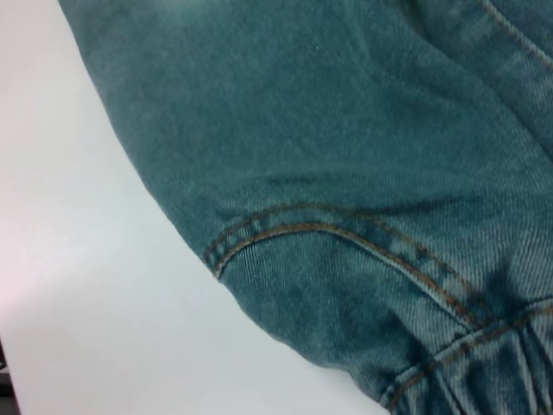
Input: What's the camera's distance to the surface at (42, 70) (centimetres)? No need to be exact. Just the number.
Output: 32
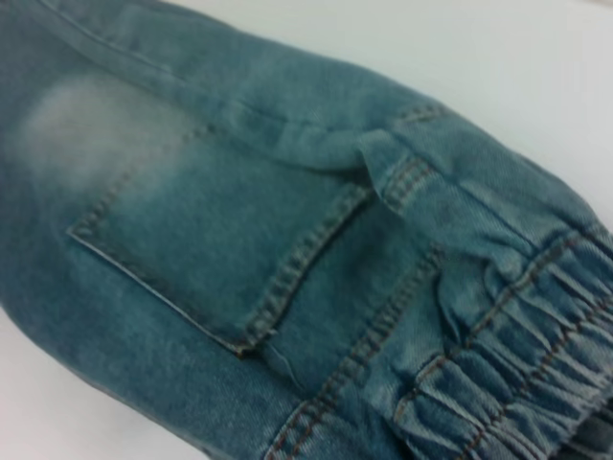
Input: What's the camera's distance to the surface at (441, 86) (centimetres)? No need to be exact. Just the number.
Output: 32
